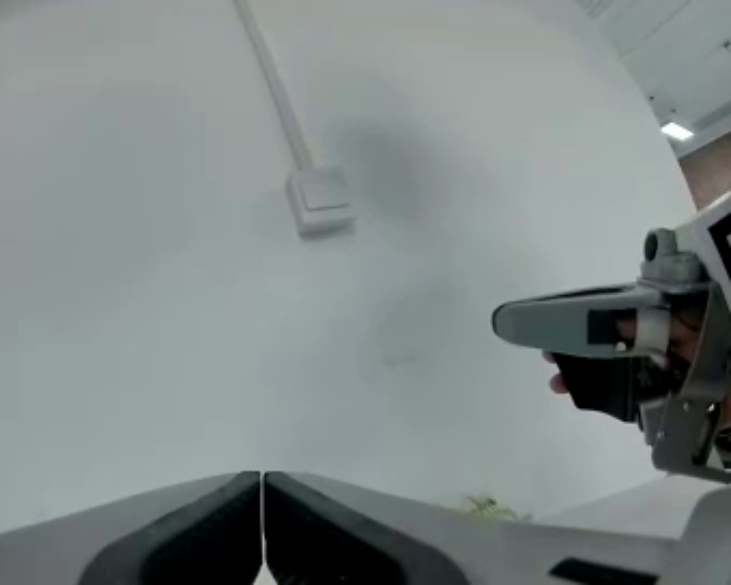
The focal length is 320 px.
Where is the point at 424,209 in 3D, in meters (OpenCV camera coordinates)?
(0.104, -0.142, 0.578)

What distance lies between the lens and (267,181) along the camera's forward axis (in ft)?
1.555

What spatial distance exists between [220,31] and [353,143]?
0.360m

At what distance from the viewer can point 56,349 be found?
29.7 cm

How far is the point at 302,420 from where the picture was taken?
0.422 meters

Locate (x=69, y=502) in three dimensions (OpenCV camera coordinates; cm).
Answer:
(-37.5, 29.0, 26.0)

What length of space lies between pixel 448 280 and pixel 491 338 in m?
0.128

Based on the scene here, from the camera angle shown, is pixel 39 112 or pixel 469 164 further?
pixel 469 164

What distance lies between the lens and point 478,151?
671 millimetres

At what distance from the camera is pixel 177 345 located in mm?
372

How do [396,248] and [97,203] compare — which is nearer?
[97,203]

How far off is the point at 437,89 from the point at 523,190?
27.6 centimetres

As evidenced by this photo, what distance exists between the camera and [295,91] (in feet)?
1.750

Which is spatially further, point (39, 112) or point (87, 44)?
point (87, 44)

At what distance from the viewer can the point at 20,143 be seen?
1.030 feet

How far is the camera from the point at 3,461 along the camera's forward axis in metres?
0.225

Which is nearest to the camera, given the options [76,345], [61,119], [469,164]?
[76,345]

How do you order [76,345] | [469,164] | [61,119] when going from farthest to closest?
[469,164], [61,119], [76,345]

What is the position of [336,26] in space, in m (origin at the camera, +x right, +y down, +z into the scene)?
(-0.023, -0.579, 0.619)

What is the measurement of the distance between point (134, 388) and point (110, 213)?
25.9 centimetres

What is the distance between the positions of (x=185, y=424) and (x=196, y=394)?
0.044 metres

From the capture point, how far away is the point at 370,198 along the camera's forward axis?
1.768 ft

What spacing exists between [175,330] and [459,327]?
0.443m
